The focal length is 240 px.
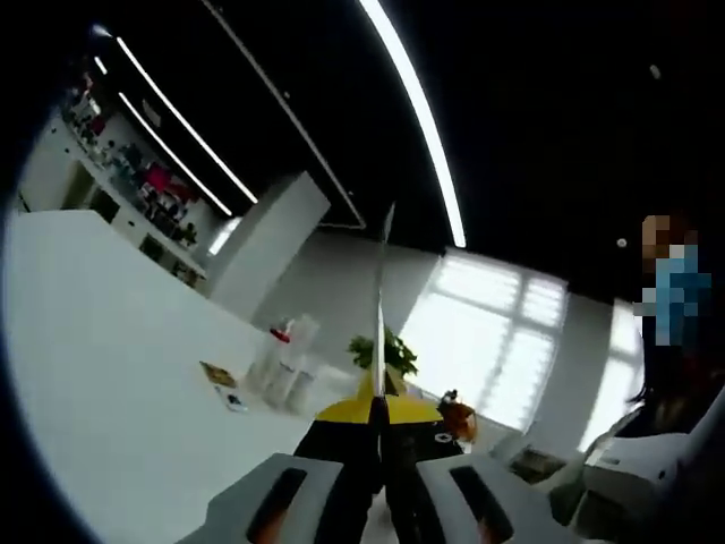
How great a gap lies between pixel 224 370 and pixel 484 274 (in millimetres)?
2861

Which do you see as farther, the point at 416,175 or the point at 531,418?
the point at 416,175

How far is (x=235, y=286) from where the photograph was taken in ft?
8.404

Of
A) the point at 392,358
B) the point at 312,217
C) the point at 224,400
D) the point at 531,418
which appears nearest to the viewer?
the point at 224,400

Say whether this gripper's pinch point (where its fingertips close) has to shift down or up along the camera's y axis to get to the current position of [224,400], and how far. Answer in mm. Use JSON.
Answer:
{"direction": "down", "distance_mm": 123}

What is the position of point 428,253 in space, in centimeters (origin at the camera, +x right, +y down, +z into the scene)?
(74.1, -43.4, 317.2)

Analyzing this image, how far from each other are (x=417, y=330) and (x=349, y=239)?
1.999 metres

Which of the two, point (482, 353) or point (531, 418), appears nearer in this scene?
point (531, 418)

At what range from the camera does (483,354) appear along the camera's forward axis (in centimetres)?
227.0

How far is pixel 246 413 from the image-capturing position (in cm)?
29.2

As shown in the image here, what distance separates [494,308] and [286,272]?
339.3 cm

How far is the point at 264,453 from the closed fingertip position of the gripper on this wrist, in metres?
0.223

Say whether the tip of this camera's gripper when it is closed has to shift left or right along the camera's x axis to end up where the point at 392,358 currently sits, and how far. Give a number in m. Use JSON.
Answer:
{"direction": "right", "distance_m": 0.090}

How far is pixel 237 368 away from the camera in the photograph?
0.447 m

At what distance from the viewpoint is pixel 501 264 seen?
268.4 cm

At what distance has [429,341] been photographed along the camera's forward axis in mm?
2576

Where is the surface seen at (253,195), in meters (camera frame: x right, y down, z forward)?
(-2.439, -1.818, 4.180)

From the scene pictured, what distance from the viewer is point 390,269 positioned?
10.699 feet

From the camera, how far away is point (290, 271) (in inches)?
160.29

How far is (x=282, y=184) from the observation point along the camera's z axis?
2.986 meters

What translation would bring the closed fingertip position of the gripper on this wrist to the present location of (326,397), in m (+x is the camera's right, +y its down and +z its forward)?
(-0.149, 0.310, 0.583)

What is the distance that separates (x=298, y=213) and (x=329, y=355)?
189.8cm

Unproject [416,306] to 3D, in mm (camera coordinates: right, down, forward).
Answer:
(510, 253, 2855)

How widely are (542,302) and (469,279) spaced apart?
0.948 m

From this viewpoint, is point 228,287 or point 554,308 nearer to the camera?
point 554,308

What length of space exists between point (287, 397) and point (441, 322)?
2408mm

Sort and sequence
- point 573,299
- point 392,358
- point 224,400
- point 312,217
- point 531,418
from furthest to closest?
point 312,217 > point 573,299 > point 531,418 > point 392,358 > point 224,400
